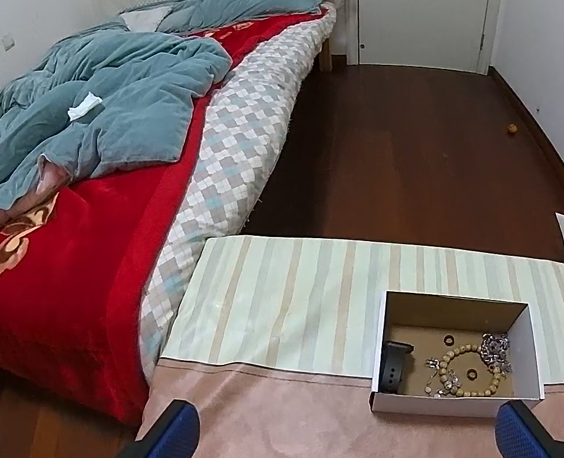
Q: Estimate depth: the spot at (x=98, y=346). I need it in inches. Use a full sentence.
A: Relative to the camera, the spot at (x=98, y=346) sits at a depth of 18.3in.
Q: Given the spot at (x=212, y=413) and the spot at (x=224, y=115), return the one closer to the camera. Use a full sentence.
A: Looking at the spot at (x=212, y=413) and the spot at (x=224, y=115), the camera sits closer to the spot at (x=212, y=413).
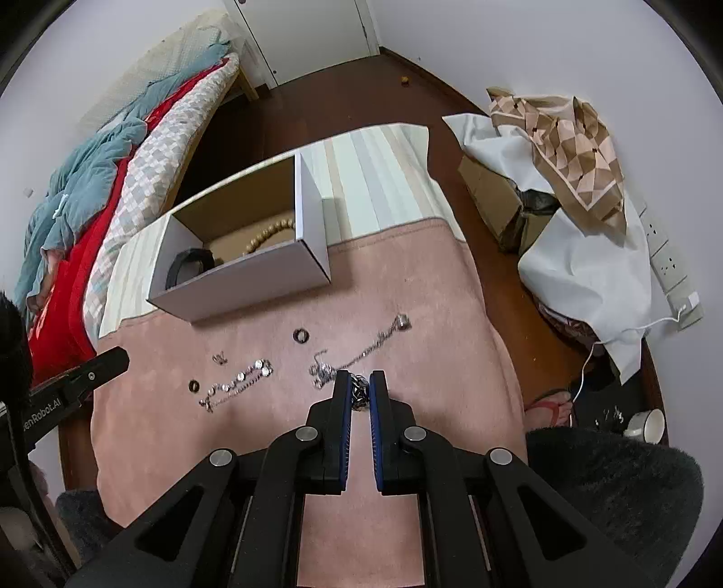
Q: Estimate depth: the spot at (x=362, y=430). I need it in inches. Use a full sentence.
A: Relative to the camera, the spot at (x=362, y=430) sits at a depth of 7.9in.
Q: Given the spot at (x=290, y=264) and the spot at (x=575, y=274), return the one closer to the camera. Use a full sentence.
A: Looking at the spot at (x=290, y=264) and the spot at (x=575, y=274), the camera sits closer to the spot at (x=290, y=264).
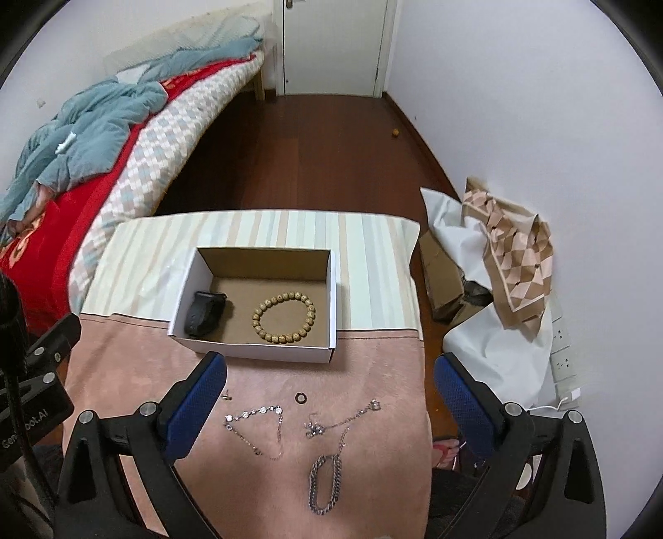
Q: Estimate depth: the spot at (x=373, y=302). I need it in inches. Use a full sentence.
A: Relative to the camera, the spot at (x=373, y=302) sits at a depth of 13.7in.
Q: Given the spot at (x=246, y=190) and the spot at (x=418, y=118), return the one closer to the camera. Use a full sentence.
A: Looking at the spot at (x=246, y=190) and the spot at (x=418, y=118), the camera sits closer to the spot at (x=246, y=190).
